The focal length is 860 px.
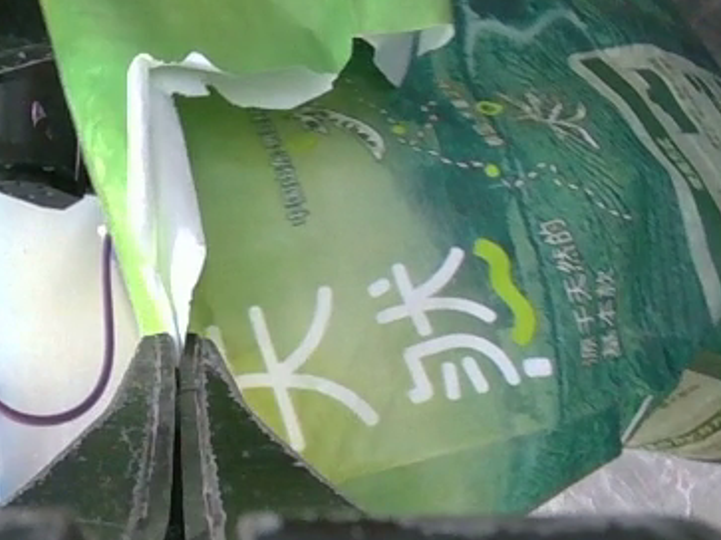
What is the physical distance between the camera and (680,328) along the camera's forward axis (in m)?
0.204

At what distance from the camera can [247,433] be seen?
0.330 ft

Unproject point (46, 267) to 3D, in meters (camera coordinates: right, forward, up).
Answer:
(-0.290, 0.757, 0.003)

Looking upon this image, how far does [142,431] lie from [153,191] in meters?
0.061

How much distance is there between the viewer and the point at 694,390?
215 millimetres

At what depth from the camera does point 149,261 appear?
14.4cm

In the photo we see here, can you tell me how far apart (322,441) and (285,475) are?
66 mm

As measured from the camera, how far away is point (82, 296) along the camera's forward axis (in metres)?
0.685

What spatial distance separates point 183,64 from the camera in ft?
0.506

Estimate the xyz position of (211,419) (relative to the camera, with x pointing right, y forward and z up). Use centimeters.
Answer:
(-1.8, 10.3, -1.8)

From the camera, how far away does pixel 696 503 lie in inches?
11.59

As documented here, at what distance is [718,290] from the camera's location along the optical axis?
0.215 m

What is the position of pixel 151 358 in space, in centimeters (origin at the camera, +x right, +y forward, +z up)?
(-3.2, 12.8, -1.3)

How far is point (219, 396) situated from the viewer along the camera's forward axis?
4.46 inches

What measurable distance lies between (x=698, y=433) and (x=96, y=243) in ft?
1.747
